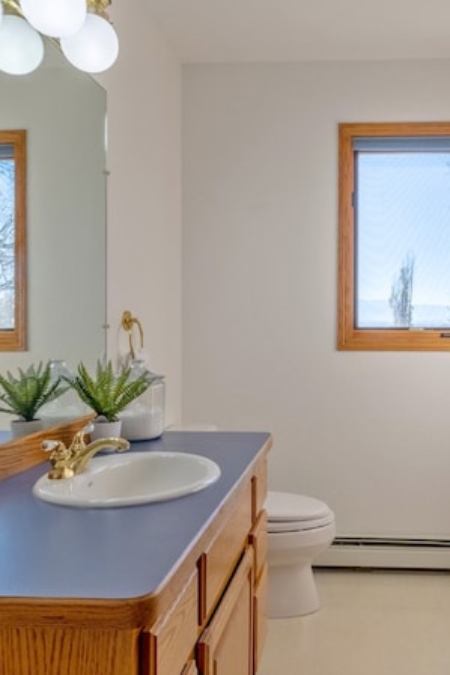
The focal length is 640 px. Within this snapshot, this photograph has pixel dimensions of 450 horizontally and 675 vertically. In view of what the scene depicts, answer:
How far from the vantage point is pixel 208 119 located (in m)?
3.00

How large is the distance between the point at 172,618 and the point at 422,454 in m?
2.05

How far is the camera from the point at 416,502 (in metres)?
2.83

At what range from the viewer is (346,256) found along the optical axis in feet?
9.45

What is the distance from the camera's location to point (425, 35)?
2546 mm

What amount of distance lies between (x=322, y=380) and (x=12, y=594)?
2171 mm

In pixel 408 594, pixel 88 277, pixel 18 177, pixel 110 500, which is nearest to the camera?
pixel 110 500

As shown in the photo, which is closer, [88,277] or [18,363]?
[18,363]

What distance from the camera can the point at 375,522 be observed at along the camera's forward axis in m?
2.87

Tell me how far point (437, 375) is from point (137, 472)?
5.50 ft

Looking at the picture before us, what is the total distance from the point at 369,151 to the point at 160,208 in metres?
0.98

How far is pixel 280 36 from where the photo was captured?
8.76 ft

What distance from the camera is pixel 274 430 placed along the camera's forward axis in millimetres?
2967

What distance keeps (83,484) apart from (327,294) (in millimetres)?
1731

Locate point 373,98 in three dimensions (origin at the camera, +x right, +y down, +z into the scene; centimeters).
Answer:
(68, -109, 283)

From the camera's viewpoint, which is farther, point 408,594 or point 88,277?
point 408,594

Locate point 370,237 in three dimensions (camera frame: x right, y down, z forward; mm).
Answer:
(682, -465, 2905)

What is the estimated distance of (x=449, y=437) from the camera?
280 centimetres

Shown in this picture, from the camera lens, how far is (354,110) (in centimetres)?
285

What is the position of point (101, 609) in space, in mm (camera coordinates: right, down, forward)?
(-147, 336, 840)

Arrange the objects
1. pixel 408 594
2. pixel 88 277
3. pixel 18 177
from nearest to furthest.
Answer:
pixel 18 177
pixel 88 277
pixel 408 594

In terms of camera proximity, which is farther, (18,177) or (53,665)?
(18,177)

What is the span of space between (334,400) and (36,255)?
1.68m
